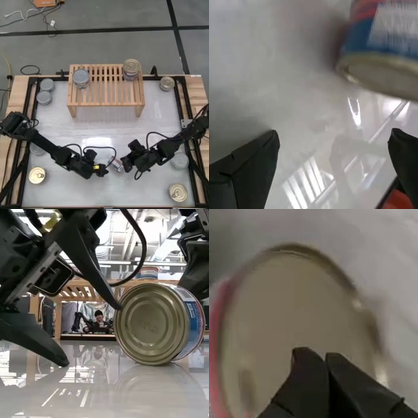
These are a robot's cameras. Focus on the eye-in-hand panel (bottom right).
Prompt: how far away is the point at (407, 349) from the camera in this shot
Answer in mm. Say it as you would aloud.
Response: one hundred seventy-five millimetres

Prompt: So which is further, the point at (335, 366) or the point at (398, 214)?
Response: the point at (398, 214)

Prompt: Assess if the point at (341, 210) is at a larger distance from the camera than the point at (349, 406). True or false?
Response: true

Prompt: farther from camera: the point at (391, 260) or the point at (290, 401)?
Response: the point at (391, 260)

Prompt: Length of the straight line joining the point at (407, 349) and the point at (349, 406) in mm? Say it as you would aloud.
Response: one hundred five millimetres

